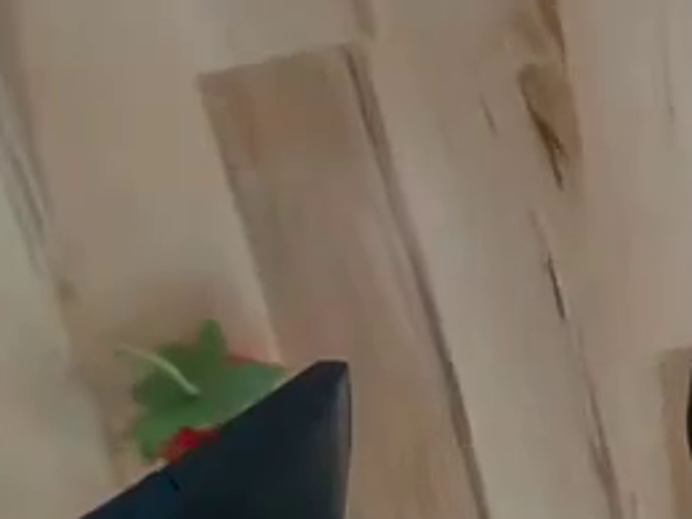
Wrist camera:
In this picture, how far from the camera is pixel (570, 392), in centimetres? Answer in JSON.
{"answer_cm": 25.9}
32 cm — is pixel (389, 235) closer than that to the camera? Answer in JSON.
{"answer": true}
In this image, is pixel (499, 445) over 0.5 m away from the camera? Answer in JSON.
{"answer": false}
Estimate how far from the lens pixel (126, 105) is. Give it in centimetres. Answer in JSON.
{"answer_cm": 22.2}
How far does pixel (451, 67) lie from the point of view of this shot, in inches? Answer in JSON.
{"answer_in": 8.7}
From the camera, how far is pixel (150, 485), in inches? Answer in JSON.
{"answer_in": 2.9}
